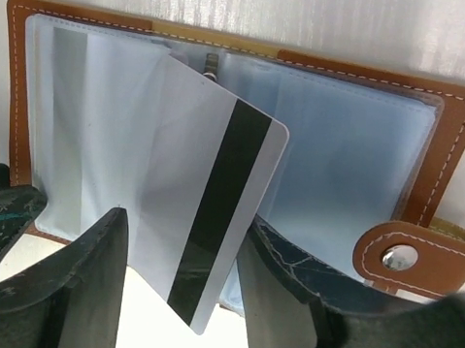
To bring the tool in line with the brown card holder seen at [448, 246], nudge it right.
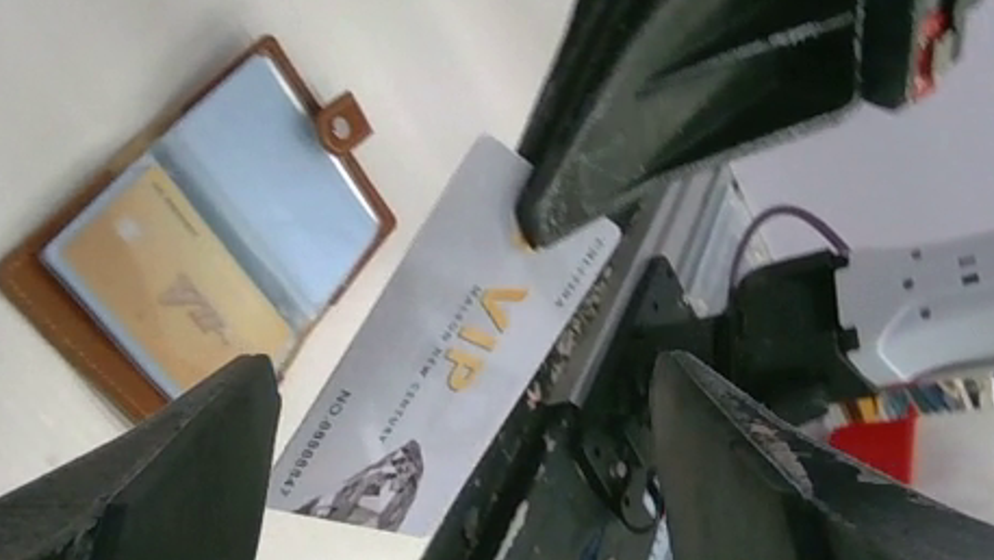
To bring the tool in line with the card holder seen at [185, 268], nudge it left.
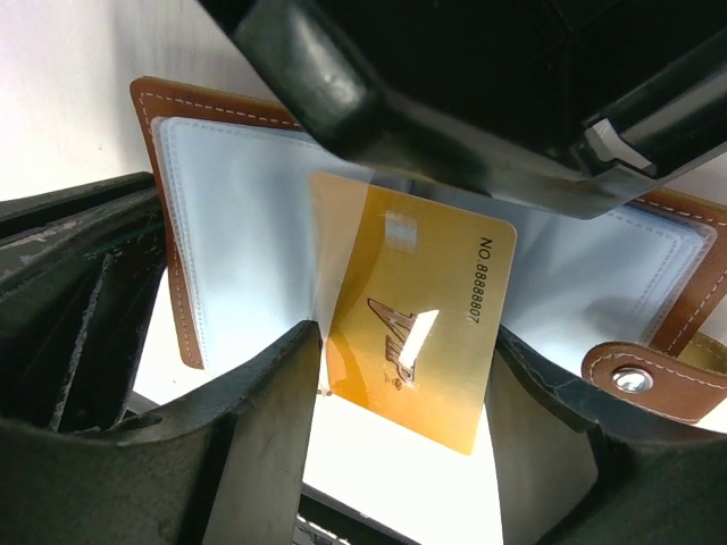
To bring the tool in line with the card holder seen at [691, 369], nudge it right.
